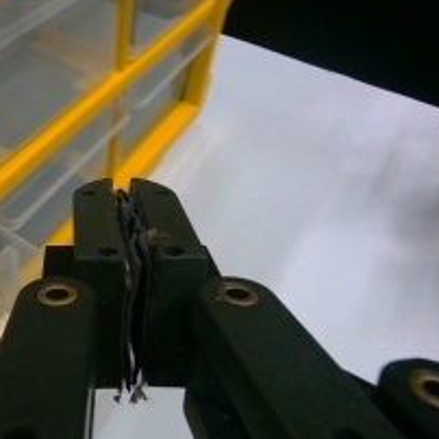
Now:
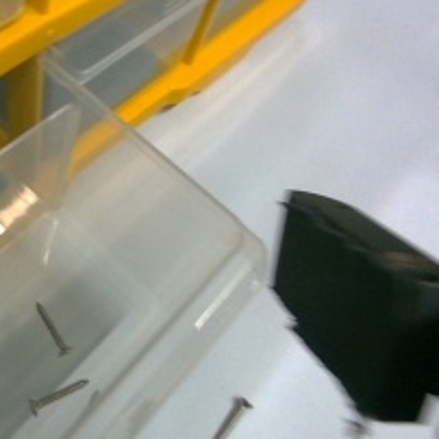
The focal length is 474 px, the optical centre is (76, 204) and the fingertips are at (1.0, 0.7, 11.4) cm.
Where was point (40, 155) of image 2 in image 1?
[1, 280]
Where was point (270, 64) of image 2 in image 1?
[182, 164]
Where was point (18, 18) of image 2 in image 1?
out of view
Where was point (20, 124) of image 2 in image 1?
out of view
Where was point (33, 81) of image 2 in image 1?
out of view
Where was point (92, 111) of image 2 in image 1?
[24, 250]
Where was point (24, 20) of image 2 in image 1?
out of view
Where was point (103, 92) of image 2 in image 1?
[29, 235]
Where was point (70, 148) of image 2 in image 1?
[18, 275]
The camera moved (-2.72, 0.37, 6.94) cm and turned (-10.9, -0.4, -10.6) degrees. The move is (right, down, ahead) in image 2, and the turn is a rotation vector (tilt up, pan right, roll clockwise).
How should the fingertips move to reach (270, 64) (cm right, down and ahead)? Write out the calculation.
Same point in image 1: (182, 164)
Lens distortion: small
Corrected for the turn = (182, 164) rotated by (10.9, 0.4, 10.6) degrees = (203, 93)
Parallax in x = 203 − 270 = -67 px
Pixels from centre = 203 − 76 = 127 px
Depth = (focal length × move right − pixels from centre × move ahead) ÷ parallax = (474 × (-2.72) − 127 × 6.94) ÷ (-67) = (-1289.28 − 881.38) ÷ (-67) = -2170.66 ÷ (-67) = 32.4 cm
Right of the camera ≈ 13.4 cm
Down from the camera ≈ -9.7 cm
From the fingertips = (right, down, depth) − fingertips = (13.4, -9.7, 32.4) − (1.0, 0.7, 11.4) = (12.4, -10.4, 21.0) cm
Between the fingers? no
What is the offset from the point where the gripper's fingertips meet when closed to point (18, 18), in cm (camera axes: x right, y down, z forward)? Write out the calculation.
Same point in image 1: out of view, so can't triangulate
Estimated depth ≈ 13.9 cm
Right of the camera = (x − centre x) × depth ÷ focal length = (18 − 76) × 13.9 ÷ 474 = -1.7 cm
Down from the camera = (y − centre y) × depth ÷ focal length = (18 − 204) × 13.9 ÷ 474 = -5.5 cm
From the fingertips = (right, down, depth) − fingertips = (-1.7, -5.5, 13.9) − (1.0, 0.7, 11.4) = (-2.7, -6.2, 2.5) cm
Between the fingers? no
